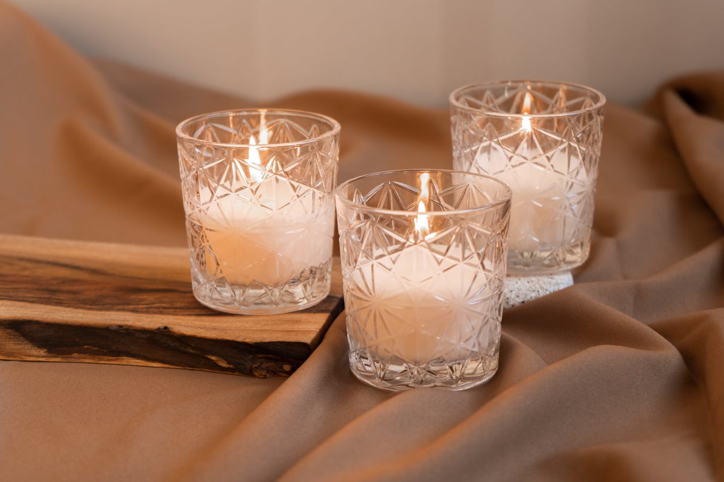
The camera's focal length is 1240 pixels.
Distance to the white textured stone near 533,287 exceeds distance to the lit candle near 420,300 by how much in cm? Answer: 10.4 centimeters behind.
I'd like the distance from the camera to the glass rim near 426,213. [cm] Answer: Its depth is about 49.7 centimeters.
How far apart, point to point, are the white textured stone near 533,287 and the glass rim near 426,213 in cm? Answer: I get 13.2 centimeters.
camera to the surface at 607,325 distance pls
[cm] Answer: Close to 56.2 centimeters.
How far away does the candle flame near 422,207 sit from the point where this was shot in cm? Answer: I'd say 55.4 centimeters.
